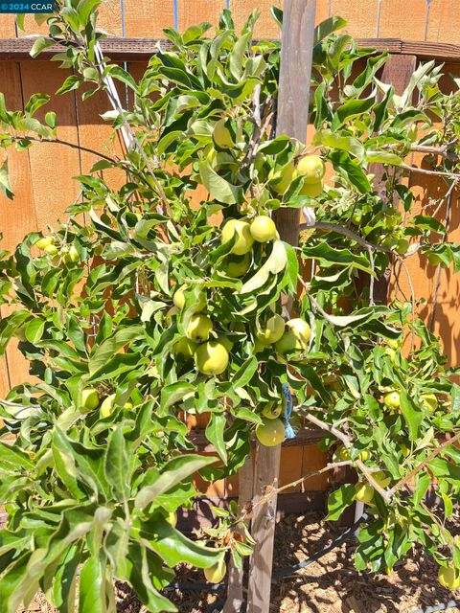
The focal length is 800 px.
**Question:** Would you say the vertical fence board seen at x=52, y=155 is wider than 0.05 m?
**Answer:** Yes

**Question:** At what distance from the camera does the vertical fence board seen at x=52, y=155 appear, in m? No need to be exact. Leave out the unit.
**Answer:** 2.0

